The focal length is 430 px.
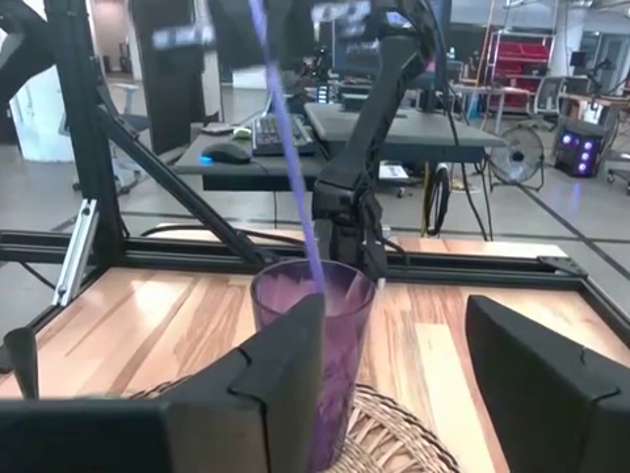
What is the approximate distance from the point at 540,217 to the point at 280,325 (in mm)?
3848

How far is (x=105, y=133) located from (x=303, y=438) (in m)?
0.616

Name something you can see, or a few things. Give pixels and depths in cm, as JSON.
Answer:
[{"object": "cup", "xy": [345, 352], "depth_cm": 29.5}]

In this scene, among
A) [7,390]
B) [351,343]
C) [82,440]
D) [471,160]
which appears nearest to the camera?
[82,440]

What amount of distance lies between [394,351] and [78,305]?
416 millimetres

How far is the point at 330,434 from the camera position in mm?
332

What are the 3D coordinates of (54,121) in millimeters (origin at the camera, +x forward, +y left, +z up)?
(3965, 2294, 1020)

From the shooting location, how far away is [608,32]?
4.389 meters

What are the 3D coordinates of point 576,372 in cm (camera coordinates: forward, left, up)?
(6.1, -4.0, -2.1)

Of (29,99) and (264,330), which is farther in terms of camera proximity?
(29,99)

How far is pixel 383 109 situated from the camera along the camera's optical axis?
0.607m

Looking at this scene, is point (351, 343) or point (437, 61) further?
point (437, 61)

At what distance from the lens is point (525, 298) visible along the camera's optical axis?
60.1cm

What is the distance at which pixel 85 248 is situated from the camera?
2.047 ft

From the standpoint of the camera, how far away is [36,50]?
60.4cm

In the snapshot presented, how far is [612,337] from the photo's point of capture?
1.690 feet

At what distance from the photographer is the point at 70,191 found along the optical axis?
350.0 centimetres

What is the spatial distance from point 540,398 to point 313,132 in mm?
1167
